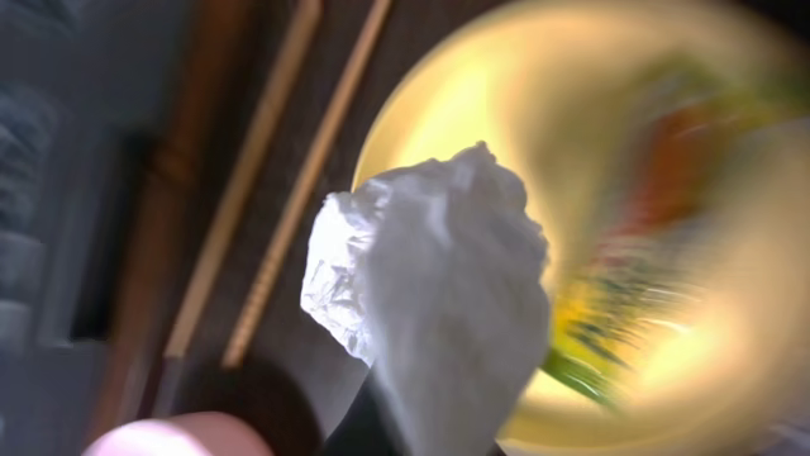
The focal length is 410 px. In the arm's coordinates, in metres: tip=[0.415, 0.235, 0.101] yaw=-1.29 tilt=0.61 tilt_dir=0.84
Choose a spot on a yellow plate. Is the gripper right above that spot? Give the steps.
Yellow plate: pixel (513, 88)
Going straight down, the gripper lands at: (480, 318)
Offset right in the image ≈ 0.017 m
Offset up in the image ≈ 0.106 m
Image right, in the arm's axes = (cos(yaw), sin(yaw)) = (cos(-1.29), sin(-1.29)) = (0.277, -0.961)
Image up, in the arm's axes = (-sin(yaw), cos(yaw)) = (0.961, 0.277)
Move = offset right · image right + offset up · image up = 0.017 · (0.277, -0.961) + 0.106 · (0.961, 0.277) = (0.107, 0.013) m
Goal = tip + move = (0.415, 0.235) + (0.107, 0.013) = (0.522, 0.248) m
Distance to move = √(0.107² + 0.013²) = 0.108 m
Lined up (within 0.02 m)? 0.108 ≥ 0.02, so no
